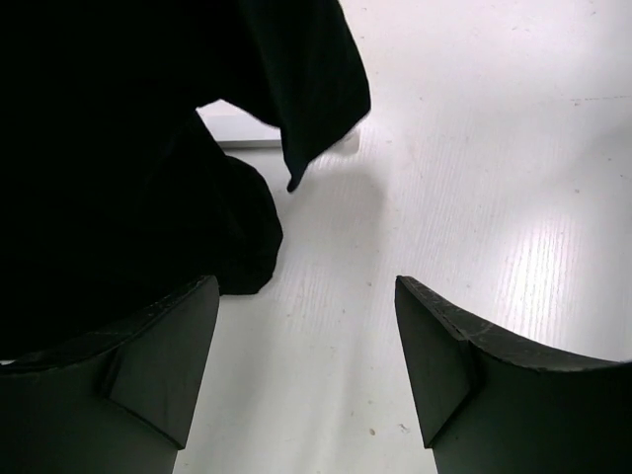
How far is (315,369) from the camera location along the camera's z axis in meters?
0.354

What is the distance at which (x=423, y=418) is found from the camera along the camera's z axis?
0.112 m

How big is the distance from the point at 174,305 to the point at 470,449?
0.270 feet

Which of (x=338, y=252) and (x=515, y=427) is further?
(x=338, y=252)

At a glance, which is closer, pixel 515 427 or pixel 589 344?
pixel 515 427

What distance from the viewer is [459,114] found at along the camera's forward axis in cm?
38.7

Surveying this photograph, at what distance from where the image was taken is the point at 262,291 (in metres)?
0.377

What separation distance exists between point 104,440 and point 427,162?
0.361m

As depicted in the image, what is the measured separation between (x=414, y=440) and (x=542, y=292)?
0.564ft

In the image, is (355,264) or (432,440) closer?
(432,440)

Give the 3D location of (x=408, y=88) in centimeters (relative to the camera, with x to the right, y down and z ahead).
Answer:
(9.3, -16.1, 40.1)

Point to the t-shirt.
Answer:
[118,148]

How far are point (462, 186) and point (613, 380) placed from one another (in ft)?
1.156

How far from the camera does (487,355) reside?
72mm

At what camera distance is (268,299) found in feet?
1.227

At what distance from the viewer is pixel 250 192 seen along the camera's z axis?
1.155 ft

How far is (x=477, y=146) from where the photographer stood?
37.7cm

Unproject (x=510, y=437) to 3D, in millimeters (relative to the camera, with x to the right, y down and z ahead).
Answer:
(32, 33, 64)
